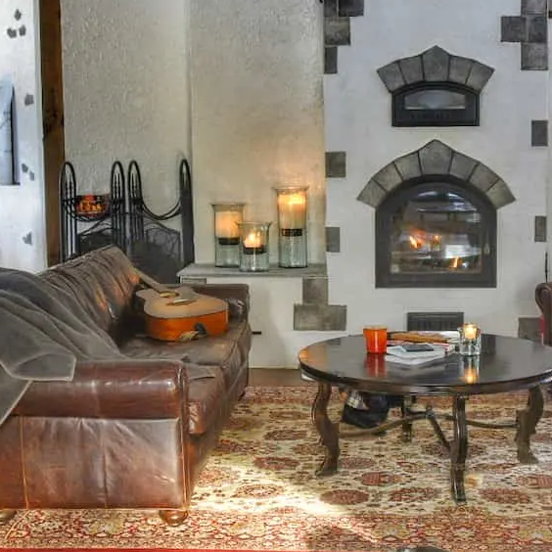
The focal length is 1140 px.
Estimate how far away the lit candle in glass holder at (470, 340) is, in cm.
435.5
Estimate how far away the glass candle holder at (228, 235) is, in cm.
677.7
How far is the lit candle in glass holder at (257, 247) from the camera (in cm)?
660.5
